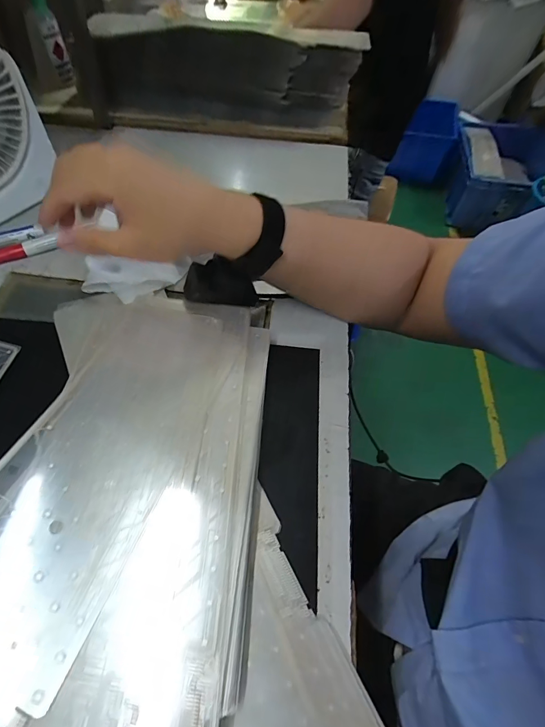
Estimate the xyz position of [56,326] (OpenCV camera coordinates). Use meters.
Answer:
(-0.222, -0.036, 0.345)

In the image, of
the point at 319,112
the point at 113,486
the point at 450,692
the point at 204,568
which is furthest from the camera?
the point at 319,112

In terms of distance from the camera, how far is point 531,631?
0.270m

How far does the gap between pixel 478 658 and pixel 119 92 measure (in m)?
0.914

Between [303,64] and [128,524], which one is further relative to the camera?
[303,64]

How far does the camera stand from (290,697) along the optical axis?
0.662ft

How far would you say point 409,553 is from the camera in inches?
17.65

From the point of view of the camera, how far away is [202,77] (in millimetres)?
600

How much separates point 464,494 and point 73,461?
1.597 feet

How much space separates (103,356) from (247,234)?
6.14 inches

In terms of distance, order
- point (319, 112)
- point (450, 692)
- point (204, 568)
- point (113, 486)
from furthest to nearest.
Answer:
point (319, 112)
point (450, 692)
point (113, 486)
point (204, 568)

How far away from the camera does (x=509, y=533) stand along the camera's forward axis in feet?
0.995

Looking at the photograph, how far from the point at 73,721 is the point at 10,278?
41.4 cm

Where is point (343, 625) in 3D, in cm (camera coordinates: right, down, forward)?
(4.5, 17.3, 23.2)

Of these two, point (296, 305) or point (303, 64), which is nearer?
point (296, 305)

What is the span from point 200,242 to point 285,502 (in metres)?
0.218

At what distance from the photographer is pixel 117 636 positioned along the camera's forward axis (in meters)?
0.186

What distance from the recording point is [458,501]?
0.494 meters

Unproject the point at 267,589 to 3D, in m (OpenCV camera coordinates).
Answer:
(-0.005, 0.154, 0.234)

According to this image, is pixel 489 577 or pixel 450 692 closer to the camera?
pixel 450 692

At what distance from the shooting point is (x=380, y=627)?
38.3 centimetres

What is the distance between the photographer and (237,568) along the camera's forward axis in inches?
8.65

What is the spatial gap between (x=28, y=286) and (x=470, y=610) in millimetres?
536
